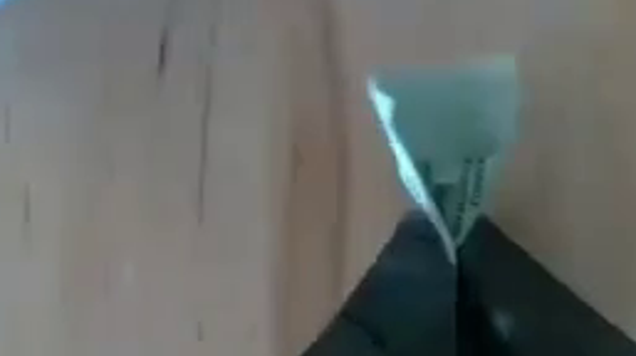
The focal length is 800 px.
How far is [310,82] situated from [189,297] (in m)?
0.028

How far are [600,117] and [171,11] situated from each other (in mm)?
50

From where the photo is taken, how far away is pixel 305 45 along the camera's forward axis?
0.296 feet

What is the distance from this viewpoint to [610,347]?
70mm

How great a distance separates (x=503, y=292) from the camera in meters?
0.082

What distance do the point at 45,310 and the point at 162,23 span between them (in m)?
0.036

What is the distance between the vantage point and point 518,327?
0.245 ft

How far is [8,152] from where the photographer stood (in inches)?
3.73

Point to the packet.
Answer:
[449,127]

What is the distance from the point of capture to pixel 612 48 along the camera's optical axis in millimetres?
87

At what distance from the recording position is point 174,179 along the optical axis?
0.093 metres

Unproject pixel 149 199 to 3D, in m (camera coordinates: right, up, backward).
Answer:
(-0.019, -0.002, -0.094)

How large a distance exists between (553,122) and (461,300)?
0.074 ft

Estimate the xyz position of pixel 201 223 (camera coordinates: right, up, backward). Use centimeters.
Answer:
(-1.3, -0.5, -9.4)

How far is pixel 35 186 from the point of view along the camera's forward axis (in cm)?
9.5
